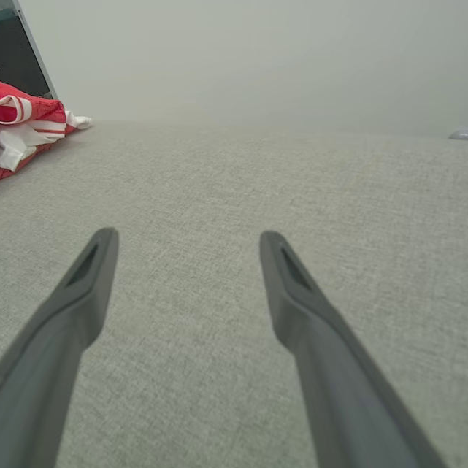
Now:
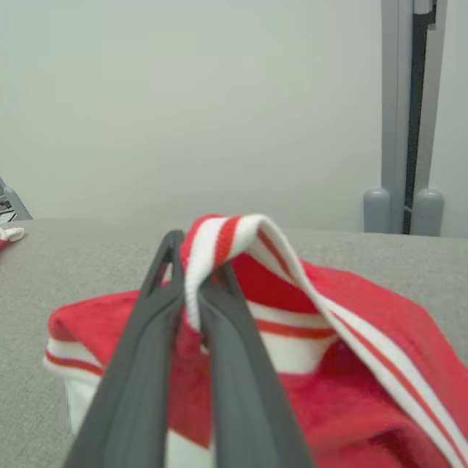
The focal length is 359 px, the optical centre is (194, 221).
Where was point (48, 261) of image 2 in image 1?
[119, 141]
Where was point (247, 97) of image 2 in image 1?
[337, 15]
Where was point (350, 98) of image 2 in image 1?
[455, 21]
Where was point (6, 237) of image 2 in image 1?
[75, 124]
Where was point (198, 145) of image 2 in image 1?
[272, 70]
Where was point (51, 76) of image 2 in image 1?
out of view
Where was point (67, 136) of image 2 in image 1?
[132, 55]
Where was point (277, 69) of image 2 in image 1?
out of view
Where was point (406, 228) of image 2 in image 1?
out of view
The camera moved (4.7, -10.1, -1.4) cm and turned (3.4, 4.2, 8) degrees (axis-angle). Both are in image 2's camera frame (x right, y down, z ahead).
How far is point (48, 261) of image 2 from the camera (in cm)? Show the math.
Same point in image 1: (119, 141)
Lens distortion: small
Corrected for the turn = (119, 141) rotated by (-3.4, -4.2, -8) degrees = (83, 175)
Parallax in y = 175 - 261 = -86 px
Pixels from centre = 175 - 221 = -46 px
Depth = (focal length × move down - pixels from centre × move ahead) / parallax = (359 × (-10.1) - (-46) × (-1.4)) / (-86) = (-3625.9 - 64.4) / (-86) = -3690.3 / (-86) = 42.9 cm
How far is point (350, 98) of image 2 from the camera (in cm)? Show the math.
Same point in image 1: (455, 21)
Lens distortion: too large to triangulate
Depth by eye ≈ 50.3 cm
